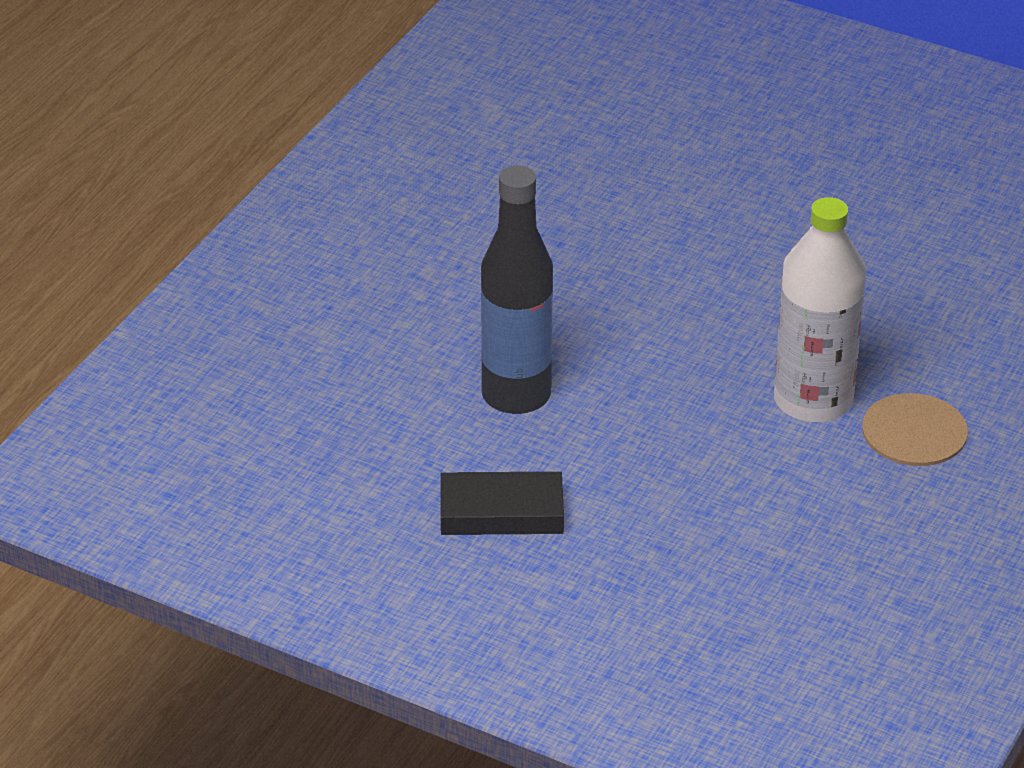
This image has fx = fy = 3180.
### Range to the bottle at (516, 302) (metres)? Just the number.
2.64

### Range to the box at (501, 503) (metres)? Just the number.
2.60

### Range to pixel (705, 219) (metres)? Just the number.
2.93

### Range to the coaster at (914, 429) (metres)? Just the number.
2.70

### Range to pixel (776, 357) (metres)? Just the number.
2.71

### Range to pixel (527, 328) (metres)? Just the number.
2.66

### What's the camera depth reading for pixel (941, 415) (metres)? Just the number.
2.72

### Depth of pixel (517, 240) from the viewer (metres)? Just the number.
2.62

